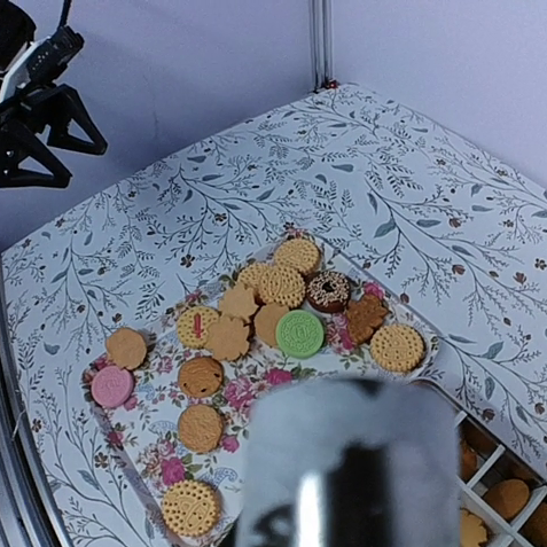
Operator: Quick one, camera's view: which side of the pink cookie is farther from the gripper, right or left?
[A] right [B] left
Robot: [B]
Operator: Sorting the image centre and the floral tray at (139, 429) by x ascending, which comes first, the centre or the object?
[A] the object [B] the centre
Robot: [A]
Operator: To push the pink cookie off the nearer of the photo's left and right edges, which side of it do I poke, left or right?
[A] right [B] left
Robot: [A]
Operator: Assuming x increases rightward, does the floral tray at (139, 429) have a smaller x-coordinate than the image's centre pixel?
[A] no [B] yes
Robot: [B]
